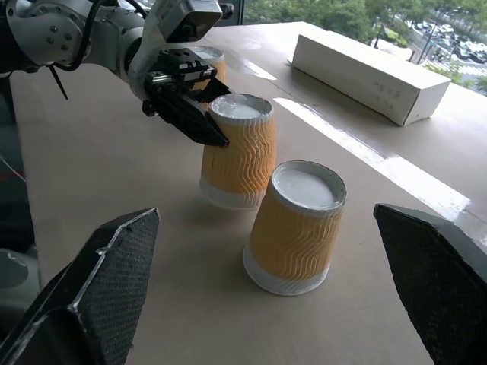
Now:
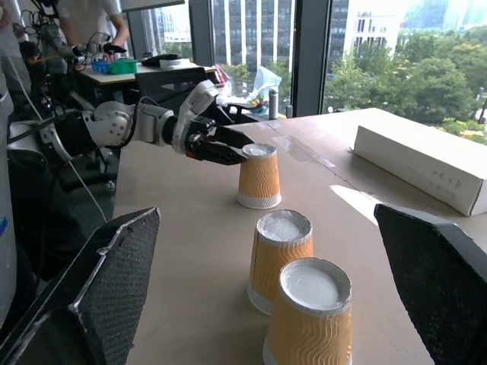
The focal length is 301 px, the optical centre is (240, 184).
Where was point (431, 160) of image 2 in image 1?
[373, 72]
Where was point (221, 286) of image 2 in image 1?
[183, 204]
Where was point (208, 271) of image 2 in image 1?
[164, 190]
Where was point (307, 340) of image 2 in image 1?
[304, 243]
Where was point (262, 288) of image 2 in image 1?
[234, 201]
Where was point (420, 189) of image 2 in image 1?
[358, 102]
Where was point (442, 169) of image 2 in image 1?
[382, 80]
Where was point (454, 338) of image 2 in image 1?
on the gripper
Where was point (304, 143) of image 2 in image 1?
[240, 54]
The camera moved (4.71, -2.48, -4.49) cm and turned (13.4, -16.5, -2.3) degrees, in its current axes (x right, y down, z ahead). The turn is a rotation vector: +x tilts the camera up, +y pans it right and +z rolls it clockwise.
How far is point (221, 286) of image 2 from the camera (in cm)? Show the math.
Same point in image 1: (183, 204)
Lens distortion: small
With the camera's turn undone = (183, 204) rotated by (-13.4, 16.5, 2.3) degrees = (268, 276)
Parallax in x = 268 - 221 = 47 px
Pixels from centre = 268 - 240 = 28 px
Depth = (focal length · move right - pixels from centre · move ahead) / parallax = (301 · 4.71 - 28 · (-4.49)) / 47 = (1417.71 - (-125.72)) / 47 = 1543.43 / 47 = 32.8 cm
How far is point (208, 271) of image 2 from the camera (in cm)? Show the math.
Same point in image 1: (164, 190)
Lens distortion: small
With the camera's turn undone = (164, 190) rotated by (-13.4, 16.5, 2.3) degrees = (250, 260)
Parallax in x = 250 - 208 = 42 px
Pixels from centre = 250 - 240 = 10 px
Depth = (focal length · move right - pixels from centre · move ahead) / parallax = (301 · 4.71 - 10 · (-4.49)) / 42 = (1417.71 - (-44.9)) / 42 = 1462.61 / 42 = 34.8 cm
